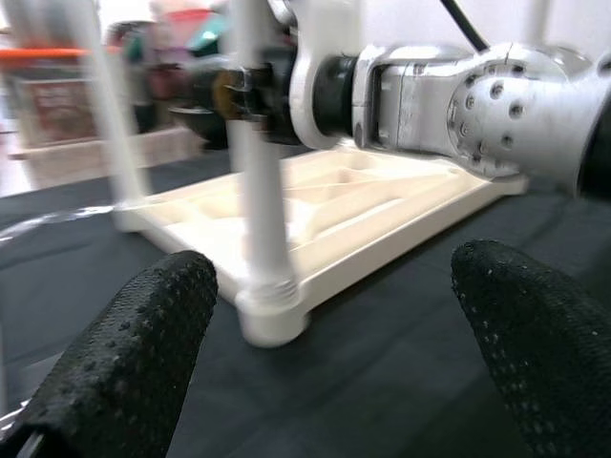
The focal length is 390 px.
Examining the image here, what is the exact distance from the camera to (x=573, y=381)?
0.062 meters

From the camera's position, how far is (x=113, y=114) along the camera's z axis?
0.429 metres

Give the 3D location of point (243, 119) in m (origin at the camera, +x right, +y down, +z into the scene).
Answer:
(-0.038, -0.066, 0.233)

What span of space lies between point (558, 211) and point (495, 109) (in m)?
0.398

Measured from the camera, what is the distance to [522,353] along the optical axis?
74 mm

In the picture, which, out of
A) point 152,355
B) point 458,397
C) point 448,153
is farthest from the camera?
point 458,397

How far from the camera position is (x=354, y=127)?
0.702 ft

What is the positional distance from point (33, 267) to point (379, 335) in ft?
1.353

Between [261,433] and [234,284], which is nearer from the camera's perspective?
[261,433]

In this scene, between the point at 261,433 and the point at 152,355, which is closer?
the point at 152,355

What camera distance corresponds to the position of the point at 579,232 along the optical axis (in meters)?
0.437

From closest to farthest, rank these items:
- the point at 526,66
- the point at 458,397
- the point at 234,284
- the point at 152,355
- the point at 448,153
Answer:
the point at 152,355 < the point at 526,66 < the point at 448,153 < the point at 458,397 < the point at 234,284

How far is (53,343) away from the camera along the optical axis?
0.330m

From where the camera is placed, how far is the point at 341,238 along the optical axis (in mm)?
361

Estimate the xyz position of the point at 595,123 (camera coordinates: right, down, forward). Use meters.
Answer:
(0.108, -0.040, 0.145)

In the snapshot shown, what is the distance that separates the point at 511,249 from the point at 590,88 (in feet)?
0.339

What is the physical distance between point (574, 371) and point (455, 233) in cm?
40.0

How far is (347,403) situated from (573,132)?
19.5 centimetres

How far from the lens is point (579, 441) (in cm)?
6.1

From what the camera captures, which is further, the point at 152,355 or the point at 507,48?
the point at 507,48

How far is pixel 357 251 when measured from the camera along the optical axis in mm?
341

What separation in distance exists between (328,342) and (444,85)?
19.8cm

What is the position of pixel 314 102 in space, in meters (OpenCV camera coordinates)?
(0.004, -0.071, 0.217)
